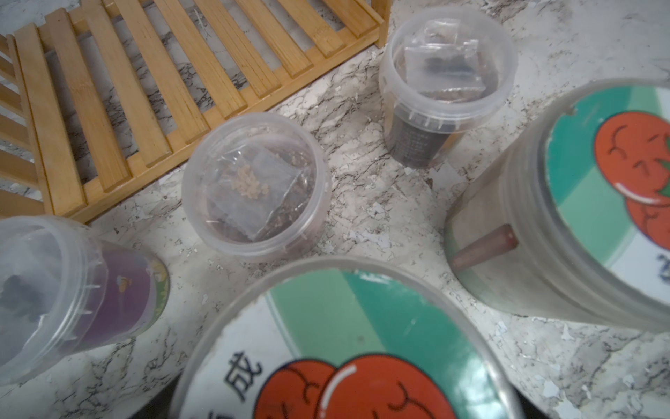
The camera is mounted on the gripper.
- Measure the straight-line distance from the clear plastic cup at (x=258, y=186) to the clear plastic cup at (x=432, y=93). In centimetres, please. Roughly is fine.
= 10
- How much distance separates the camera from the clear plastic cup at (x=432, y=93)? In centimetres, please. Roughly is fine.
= 13
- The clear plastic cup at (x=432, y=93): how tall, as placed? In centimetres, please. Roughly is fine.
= 7
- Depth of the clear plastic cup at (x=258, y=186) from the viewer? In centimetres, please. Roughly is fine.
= 12
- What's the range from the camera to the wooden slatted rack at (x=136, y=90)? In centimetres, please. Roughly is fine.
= 19
